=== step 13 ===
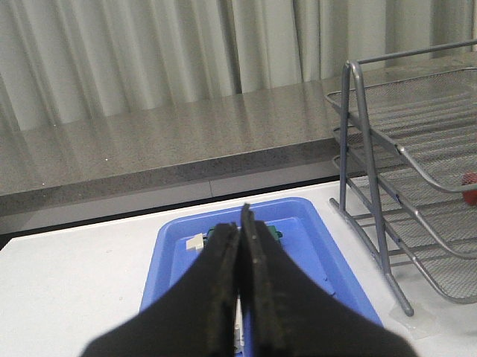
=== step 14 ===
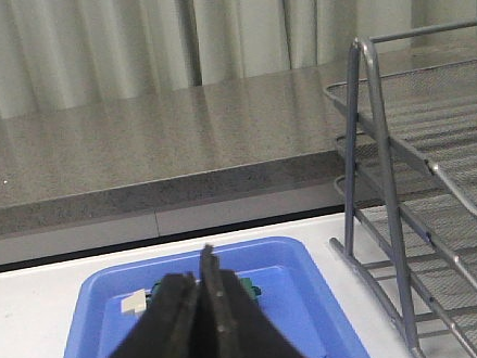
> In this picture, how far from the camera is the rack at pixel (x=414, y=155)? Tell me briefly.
Close to 40.1 cm.
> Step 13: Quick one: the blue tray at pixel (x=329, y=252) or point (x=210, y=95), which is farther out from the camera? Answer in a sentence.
Point (x=210, y=95) lies farther out.
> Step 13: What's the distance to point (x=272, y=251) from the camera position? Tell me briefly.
9.6 cm.
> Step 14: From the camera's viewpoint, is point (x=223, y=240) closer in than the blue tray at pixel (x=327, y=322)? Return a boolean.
False
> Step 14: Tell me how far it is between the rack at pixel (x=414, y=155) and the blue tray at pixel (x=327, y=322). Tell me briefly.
Looks like 18.4 cm.
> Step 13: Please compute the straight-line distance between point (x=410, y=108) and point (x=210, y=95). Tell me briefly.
approx 88.5 cm
